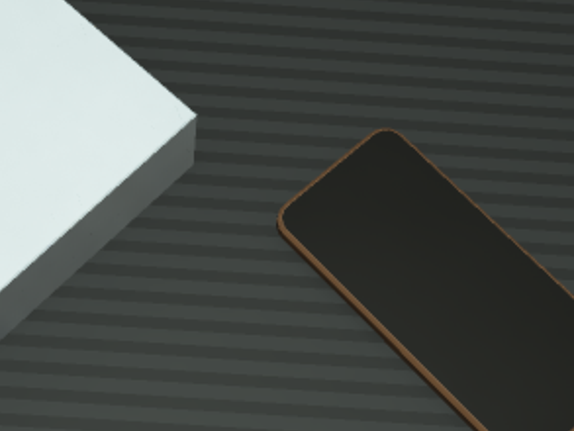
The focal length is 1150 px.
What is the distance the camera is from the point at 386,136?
21.08 inches

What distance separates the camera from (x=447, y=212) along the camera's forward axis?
52.2 cm

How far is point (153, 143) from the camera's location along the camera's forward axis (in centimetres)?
47.8

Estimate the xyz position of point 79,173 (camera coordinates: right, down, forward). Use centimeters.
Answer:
(-8.5, -1.7, 46.9)

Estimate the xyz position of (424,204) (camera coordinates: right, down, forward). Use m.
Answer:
(0.061, -0.005, 0.523)

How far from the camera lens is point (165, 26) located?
55.8 centimetres

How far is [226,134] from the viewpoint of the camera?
0.536m

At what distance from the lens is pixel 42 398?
1.556 feet

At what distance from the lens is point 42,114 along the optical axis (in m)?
0.478

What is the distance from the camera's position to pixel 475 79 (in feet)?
1.847

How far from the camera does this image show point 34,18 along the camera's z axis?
497 mm
